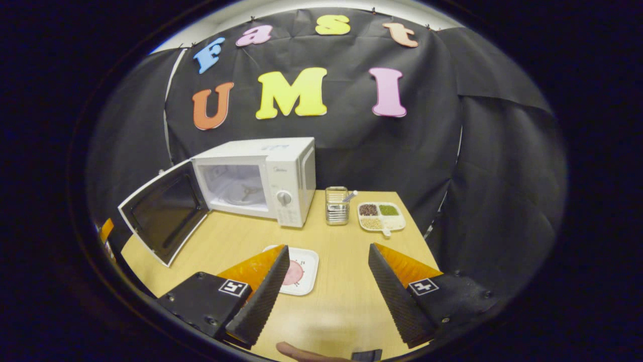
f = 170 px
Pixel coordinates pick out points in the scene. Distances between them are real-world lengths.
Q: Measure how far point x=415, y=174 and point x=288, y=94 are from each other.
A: 781 millimetres
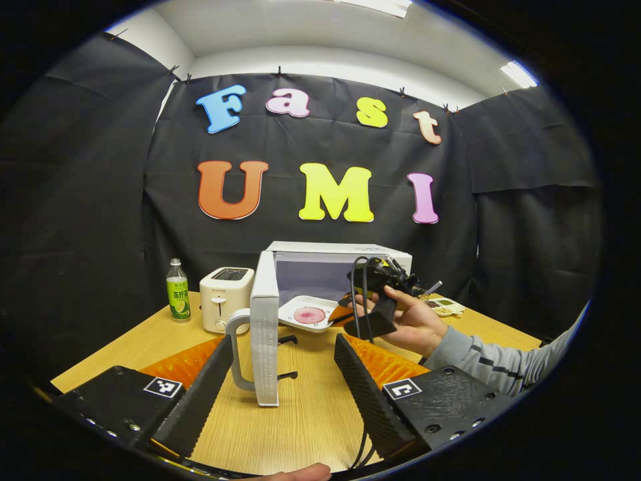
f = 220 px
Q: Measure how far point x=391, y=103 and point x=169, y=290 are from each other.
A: 1476 millimetres
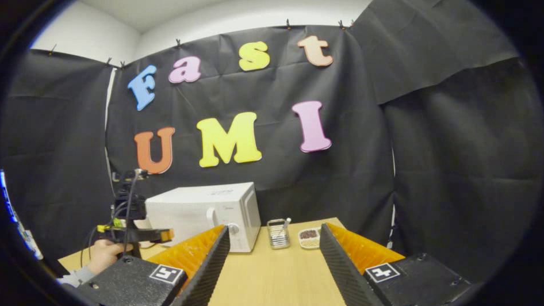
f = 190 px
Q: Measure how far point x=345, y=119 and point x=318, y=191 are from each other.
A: 467 millimetres
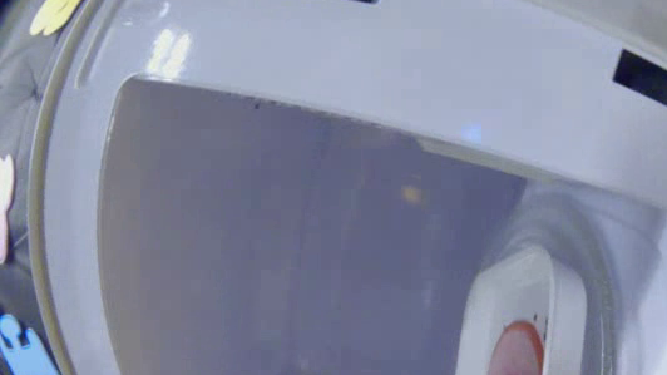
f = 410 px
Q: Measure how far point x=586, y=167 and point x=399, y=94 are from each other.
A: 47 millimetres
